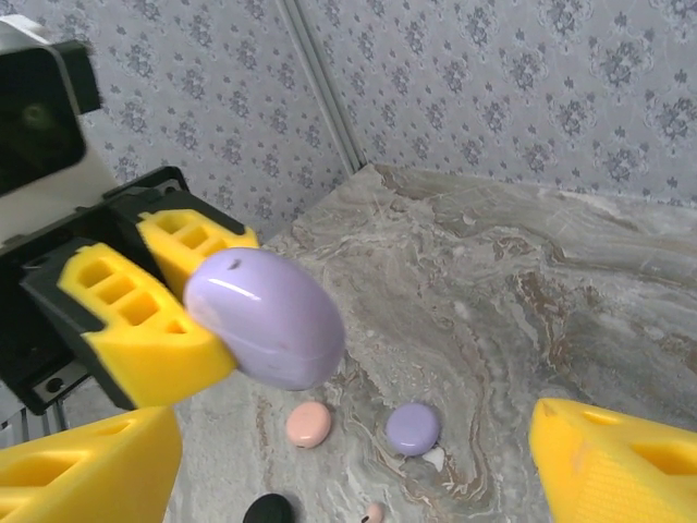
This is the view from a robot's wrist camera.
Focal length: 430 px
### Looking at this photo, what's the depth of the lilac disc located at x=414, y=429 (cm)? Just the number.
38.7

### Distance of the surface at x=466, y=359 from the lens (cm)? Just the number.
44.8

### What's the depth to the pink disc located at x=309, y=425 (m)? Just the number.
0.434

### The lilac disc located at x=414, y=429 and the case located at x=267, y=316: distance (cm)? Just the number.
32.3

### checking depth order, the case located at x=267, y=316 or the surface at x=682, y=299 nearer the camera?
case located at x=267, y=316

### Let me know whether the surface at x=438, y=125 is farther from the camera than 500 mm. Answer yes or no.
yes

